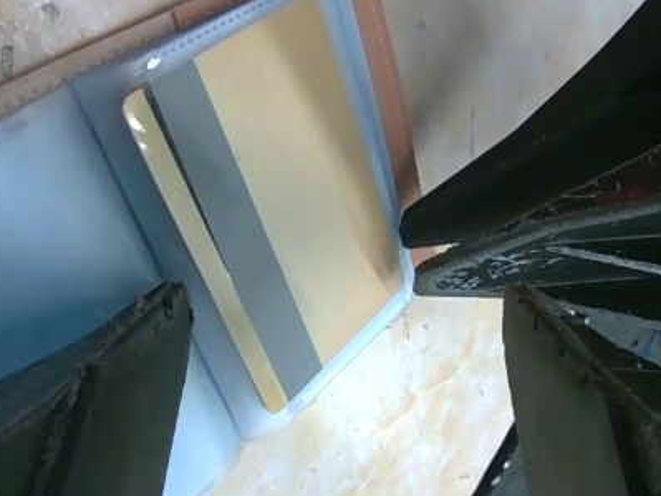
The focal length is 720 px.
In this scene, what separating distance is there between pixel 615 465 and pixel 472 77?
16.0 centimetres

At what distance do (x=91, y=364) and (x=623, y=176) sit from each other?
119 mm

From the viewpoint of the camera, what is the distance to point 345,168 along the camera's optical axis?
0.18 m

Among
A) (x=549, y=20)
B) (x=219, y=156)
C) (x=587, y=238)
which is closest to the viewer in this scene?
(x=219, y=156)

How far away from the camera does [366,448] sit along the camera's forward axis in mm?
224

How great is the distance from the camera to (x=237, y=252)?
160 millimetres

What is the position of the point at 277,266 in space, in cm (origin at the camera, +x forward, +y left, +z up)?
(16.8, 1.2, -0.4)

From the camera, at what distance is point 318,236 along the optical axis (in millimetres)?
175

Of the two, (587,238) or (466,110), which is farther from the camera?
(466,110)

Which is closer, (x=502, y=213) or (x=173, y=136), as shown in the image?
(x=173, y=136)

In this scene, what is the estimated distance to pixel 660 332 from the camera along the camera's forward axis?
1.173 feet

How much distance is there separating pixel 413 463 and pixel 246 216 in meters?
0.12

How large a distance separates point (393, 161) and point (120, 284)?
85mm

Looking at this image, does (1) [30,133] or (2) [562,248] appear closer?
(1) [30,133]

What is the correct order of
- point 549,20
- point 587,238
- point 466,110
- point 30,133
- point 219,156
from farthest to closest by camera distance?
point 549,20 → point 466,110 → point 587,238 → point 219,156 → point 30,133

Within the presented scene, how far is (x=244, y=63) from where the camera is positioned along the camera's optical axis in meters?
0.15

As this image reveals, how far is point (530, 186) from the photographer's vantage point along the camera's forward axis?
181mm

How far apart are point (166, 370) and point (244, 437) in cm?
5.5

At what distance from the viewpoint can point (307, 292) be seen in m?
0.18

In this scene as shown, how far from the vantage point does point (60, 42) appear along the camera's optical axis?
0.14 m

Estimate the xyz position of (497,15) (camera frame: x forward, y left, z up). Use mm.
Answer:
(230, -55, 76)

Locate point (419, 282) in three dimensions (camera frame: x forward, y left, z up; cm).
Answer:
(18.8, -2.3, -0.9)

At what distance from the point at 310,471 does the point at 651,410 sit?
13.8cm
